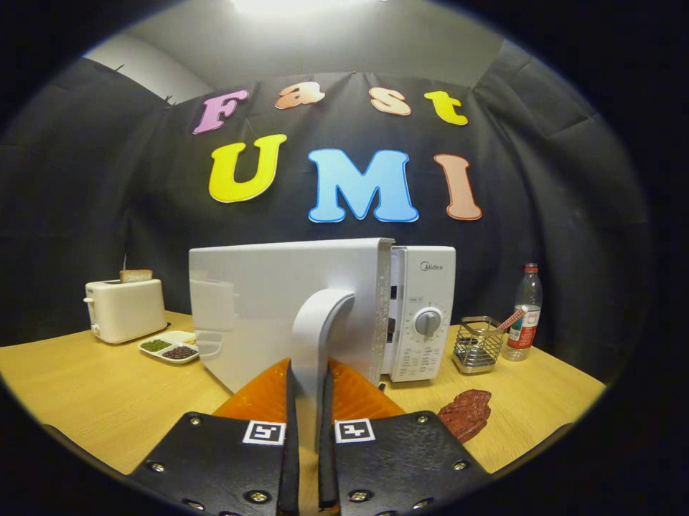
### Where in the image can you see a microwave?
423,315

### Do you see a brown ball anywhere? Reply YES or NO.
NO

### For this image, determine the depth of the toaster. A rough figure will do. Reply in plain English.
By my estimate, the toaster is 351 millimetres from the camera.

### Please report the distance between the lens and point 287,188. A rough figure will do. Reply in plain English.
Looking through the camera, point 287,188 is about 750 millimetres away.

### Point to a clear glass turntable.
This photo doesn't show any clear glass turntable.

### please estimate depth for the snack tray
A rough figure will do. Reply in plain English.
The depth of the snack tray is 348 millimetres.

